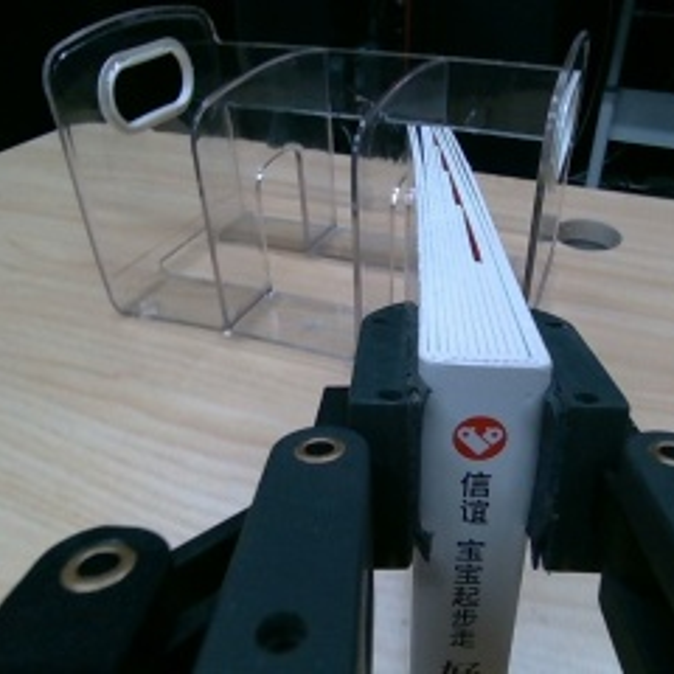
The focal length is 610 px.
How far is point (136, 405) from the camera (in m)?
0.30
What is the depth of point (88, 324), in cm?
35.4
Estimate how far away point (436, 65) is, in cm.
33.8
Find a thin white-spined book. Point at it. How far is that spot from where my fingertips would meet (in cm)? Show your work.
Where the fingertips would meet: at (460, 372), depth: about 11.2 cm
Thin white-spined book: at (484, 366), depth: about 8.0 cm
Ahead = object depth - fingertip depth = 8.0 - 11.2 = -3.2 cm
Right of the fingertips: about 0.1 cm
Down from the fingertips: about -0.3 cm
Distance = sqrt(ahead^2 + right^2 + down^2) = sqrt((-3.2)^2 + 0.1^2 + (-0.3)^2) = 3.2 cm
